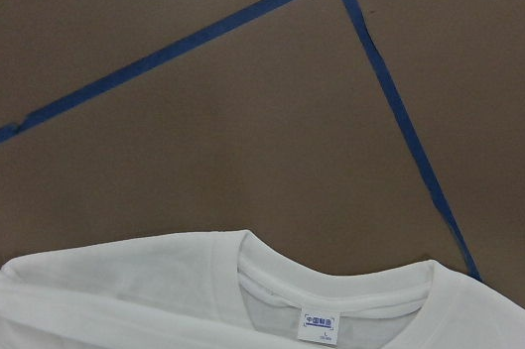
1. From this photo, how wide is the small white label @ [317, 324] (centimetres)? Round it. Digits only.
3
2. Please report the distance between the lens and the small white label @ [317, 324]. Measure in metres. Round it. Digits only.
0.35
